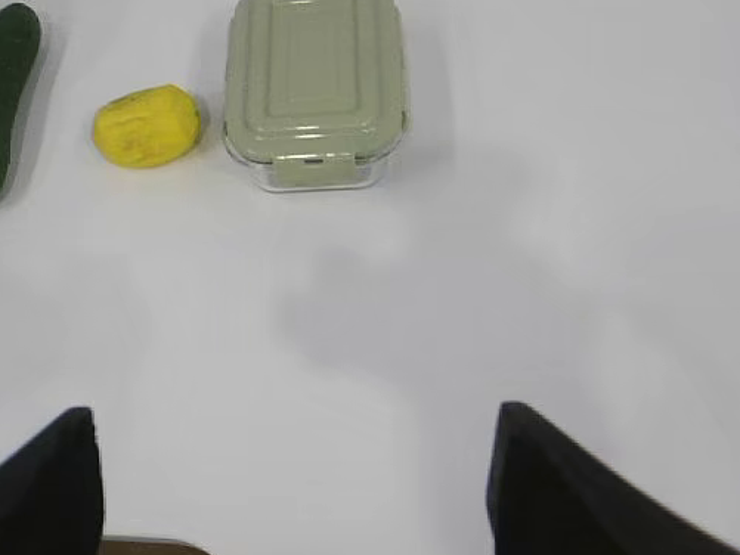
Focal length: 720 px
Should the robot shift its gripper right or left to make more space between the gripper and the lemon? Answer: Right
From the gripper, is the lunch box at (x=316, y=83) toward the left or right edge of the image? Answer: Right
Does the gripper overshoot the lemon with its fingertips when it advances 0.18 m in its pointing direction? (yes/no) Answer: No
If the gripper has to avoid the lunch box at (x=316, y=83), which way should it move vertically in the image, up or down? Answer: Down
